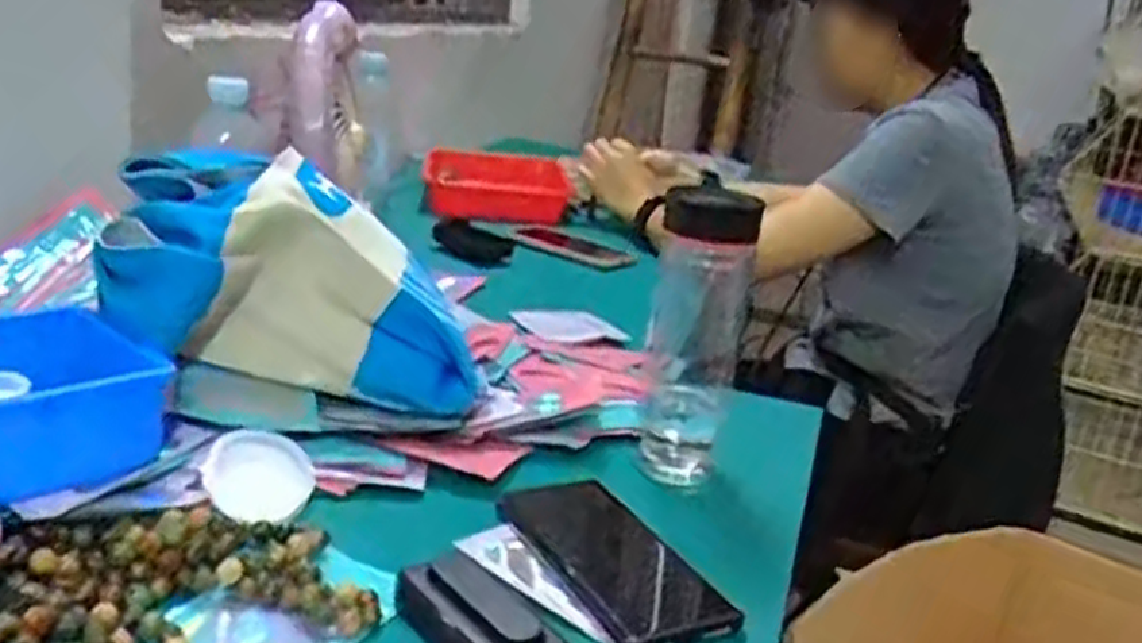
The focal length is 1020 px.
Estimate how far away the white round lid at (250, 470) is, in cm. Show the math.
Edge pixels: (201, 476), (315, 477)
Actual size: about 7.1 cm
Size in the image = sqrt((315 - 201)^2 + (477 - 476)^2) = 114 px
Distance from the camera = focal length * actual size / size in the image = 1020 * 7.1 / 114 = 63.5 cm
